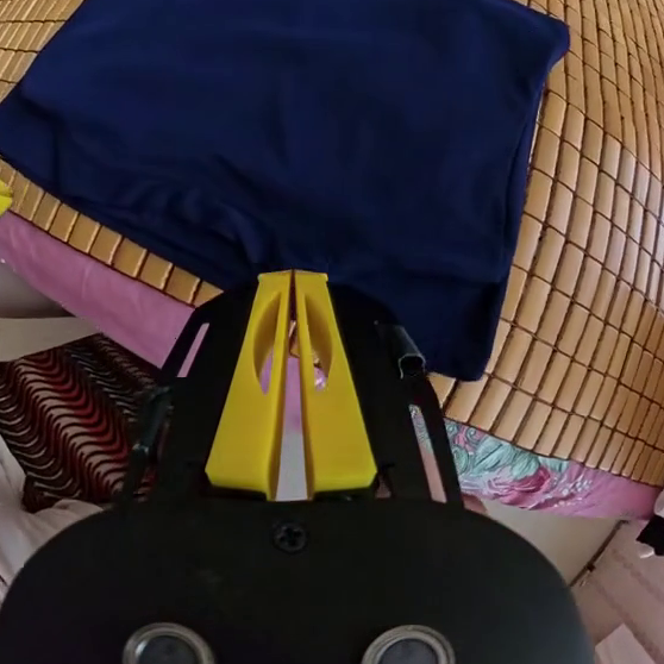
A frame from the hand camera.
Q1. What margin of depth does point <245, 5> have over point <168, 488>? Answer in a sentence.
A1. Point <245, 5> sits deeper in the scene than point <168, 488>, by 11.8 cm.

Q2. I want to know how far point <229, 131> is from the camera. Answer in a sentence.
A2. Seen from the camera, point <229, 131> lies at a depth of 18.7 cm.

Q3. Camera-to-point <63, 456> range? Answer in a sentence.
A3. The range from the camera to point <63, 456> is 27.2 cm.

